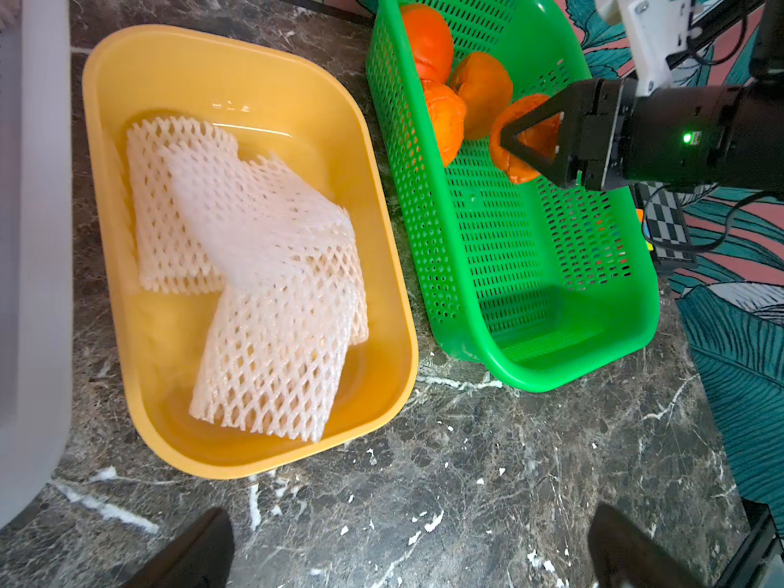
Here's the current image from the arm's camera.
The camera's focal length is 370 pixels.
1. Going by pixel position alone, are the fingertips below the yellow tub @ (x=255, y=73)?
Yes.
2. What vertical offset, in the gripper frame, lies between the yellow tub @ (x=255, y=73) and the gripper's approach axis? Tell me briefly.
A correction of 11.4 cm up.
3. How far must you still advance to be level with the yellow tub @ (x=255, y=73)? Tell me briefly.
23.4 cm.
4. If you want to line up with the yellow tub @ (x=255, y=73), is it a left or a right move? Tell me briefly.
left
